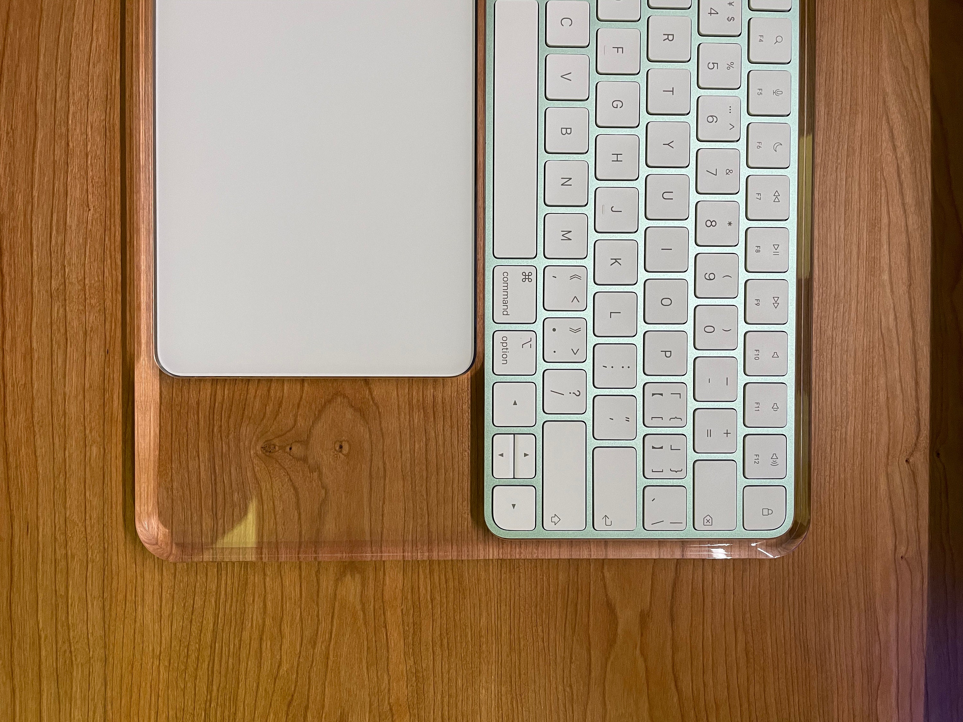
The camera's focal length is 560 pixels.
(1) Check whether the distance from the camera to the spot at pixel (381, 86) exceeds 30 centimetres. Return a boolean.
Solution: false
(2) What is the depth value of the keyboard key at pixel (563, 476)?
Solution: 20.8 centimetres from the camera.
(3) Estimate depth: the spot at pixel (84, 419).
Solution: 20.8 centimetres from the camera.
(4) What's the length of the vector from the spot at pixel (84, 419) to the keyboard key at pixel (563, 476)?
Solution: About 17.9 centimetres, straight-line.
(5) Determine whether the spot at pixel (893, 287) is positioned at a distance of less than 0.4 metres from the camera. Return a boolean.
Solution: true
